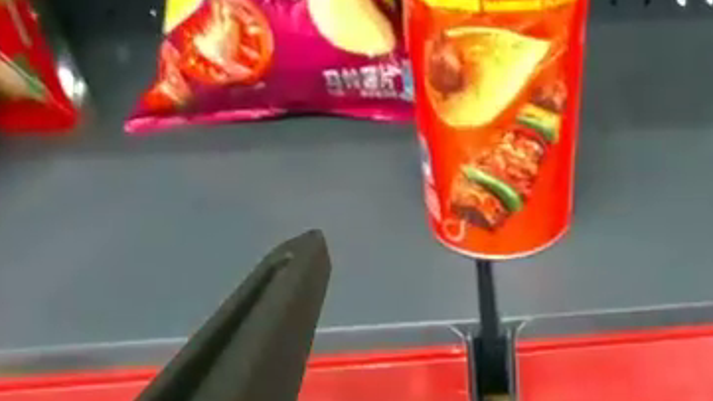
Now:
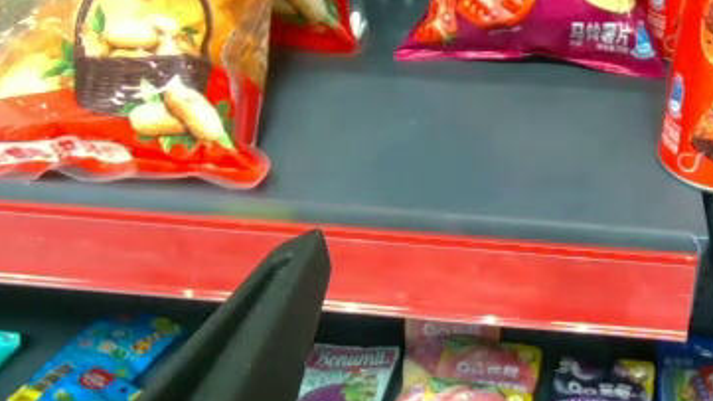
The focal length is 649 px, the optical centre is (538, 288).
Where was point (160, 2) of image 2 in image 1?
out of view
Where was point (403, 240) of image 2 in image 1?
[106, 380]
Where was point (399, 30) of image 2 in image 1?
[137, 92]
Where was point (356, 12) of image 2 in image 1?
[70, 79]
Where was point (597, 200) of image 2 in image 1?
[352, 290]
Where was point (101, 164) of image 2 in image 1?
out of view
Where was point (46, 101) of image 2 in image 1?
out of view
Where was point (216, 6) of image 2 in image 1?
out of view
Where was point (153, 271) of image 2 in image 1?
out of view
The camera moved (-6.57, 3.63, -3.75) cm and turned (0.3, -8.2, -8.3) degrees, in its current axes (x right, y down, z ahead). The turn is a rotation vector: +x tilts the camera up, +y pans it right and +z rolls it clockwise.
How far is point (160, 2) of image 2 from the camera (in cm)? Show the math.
Same point in image 1: out of view, so can't triangulate
Depth by eye ≈ 31.4 cm
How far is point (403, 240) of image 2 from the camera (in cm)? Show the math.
Same point in image 1: (106, 380)
Lens distortion: small
Corrected for the turn = (106, 380) rotated by (-0.3, 8.2, 8.3) degrees = (221, 324)
Shift in x = 221 - 403 = -182 px
Pixels from centre = 221 - 538 = -317 px
Depth = (focal length * move right - pixels from centre * move ahead) / shift = (649 * (-6.57) - (-317) * (-3.75)) / (-182) = (-4263.93 - 1188.75) / (-182) = -5452.68 / (-182) = 30.0 cm
